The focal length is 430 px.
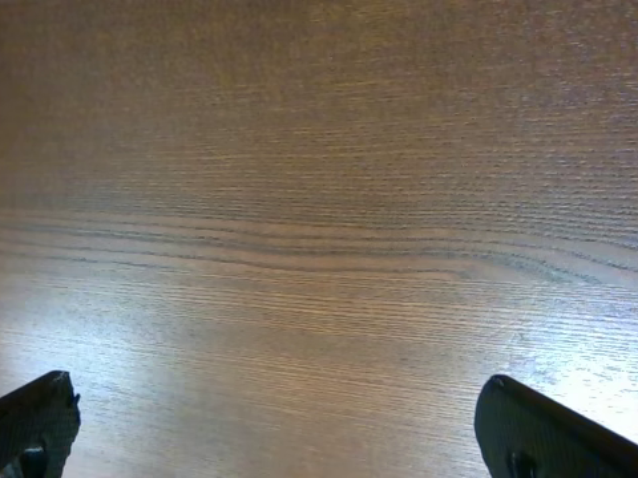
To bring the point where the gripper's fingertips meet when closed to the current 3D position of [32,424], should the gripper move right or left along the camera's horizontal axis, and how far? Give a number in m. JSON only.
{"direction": "left", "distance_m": 0.042}

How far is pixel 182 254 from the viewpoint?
0.280 metres

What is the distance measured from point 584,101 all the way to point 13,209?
0.367 metres

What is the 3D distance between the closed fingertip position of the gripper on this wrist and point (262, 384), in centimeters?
21.2

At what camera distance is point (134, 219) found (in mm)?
281

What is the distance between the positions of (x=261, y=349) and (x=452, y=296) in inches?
4.96

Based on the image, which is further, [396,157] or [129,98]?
[129,98]

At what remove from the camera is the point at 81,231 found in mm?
294

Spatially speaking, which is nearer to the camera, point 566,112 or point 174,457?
point 566,112

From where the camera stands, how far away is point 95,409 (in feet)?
1.110

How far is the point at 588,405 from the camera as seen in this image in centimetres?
24.8

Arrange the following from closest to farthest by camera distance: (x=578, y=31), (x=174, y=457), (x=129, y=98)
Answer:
(x=578, y=31), (x=129, y=98), (x=174, y=457)

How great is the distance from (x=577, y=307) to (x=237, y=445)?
0.239 meters

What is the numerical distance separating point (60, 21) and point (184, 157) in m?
0.118

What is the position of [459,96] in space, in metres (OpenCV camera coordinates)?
(0.069, -0.071, 0.221)

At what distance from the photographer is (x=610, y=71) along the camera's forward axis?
0.206 meters

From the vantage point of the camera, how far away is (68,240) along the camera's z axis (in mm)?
299

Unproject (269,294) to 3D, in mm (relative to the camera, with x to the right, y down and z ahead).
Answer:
(-32, 35, 274)

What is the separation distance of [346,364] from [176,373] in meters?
0.128

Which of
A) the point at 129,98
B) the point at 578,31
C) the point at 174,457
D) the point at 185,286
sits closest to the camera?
the point at 578,31

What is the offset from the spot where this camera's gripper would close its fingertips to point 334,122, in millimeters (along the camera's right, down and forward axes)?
(17, -98, 143)

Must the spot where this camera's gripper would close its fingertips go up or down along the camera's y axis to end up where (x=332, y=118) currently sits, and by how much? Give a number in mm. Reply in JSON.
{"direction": "up", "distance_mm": 100}

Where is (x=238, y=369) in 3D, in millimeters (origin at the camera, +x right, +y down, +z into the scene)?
(-56, 91, 295)

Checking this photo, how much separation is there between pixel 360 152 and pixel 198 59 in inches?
4.27

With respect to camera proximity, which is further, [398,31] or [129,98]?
[129,98]

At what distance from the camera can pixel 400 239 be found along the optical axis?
24.6cm

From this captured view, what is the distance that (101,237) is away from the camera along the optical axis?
0.291m
